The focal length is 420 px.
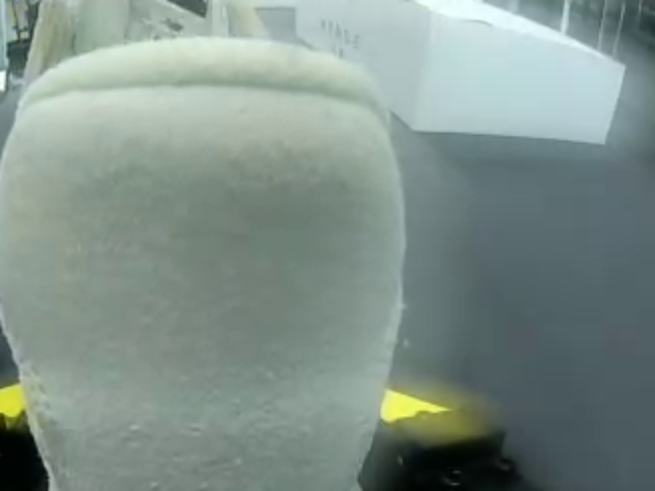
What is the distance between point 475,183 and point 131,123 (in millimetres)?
271

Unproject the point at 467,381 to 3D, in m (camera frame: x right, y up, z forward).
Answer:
(0.058, -0.053, 0.156)

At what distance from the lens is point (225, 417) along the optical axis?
0.195 ft

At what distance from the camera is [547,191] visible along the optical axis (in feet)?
0.973

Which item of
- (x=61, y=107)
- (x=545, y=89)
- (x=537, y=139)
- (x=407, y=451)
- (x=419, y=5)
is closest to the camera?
(x=61, y=107)

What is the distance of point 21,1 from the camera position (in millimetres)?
2616

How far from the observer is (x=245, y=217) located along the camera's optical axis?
2.07 inches

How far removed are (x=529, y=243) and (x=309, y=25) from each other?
44.7 centimetres

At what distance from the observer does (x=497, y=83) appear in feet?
1.076

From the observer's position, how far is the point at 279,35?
59.9 cm

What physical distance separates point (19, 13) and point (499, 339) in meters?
4.341

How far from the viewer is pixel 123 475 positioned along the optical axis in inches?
2.30

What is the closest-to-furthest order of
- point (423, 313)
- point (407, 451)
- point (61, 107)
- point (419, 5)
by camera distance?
point (61, 107), point (407, 451), point (423, 313), point (419, 5)

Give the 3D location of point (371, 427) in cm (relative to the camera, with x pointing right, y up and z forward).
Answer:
(1.0, -3.3, 7.4)

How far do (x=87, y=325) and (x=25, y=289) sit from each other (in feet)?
0.036

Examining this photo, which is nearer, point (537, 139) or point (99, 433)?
point (99, 433)

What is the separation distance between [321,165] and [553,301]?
194 millimetres

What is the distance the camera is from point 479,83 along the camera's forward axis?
0.323 metres

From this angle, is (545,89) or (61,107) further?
(545,89)

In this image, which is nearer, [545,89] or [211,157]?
[211,157]

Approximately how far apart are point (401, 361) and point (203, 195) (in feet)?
0.424

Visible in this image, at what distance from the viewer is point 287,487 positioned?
68 millimetres

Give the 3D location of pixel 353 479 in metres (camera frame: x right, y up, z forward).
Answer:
(0.008, -0.047, 0.078)
